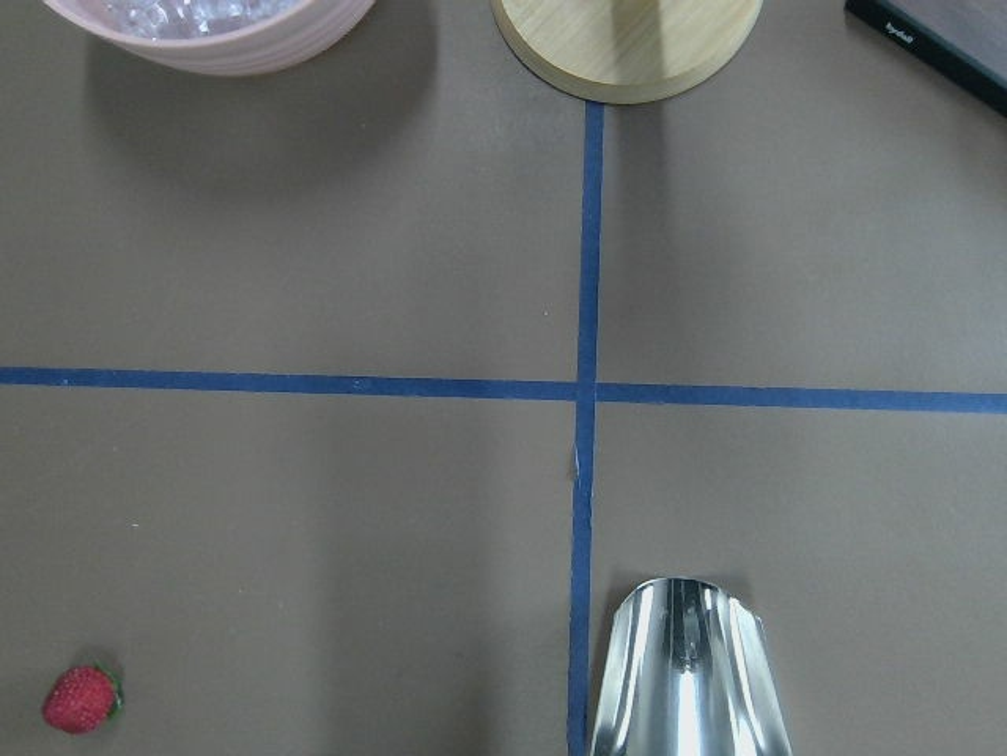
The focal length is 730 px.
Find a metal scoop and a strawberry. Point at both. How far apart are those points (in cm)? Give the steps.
Metal scoop: at (686, 684), depth ≈ 34.8 cm
Strawberry: at (85, 696), depth ≈ 36.5 cm
Gap in the image plane ≈ 29.8 cm
Depth gap = 36.5 - 34.8 = 1.7 cm
Total distance = √(gap in the image plane² + depth gap²) = √(29.8² + 1.7²) = 29.8 cm
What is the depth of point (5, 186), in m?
0.413
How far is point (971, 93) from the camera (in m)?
0.380
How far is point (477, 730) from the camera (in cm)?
37.2
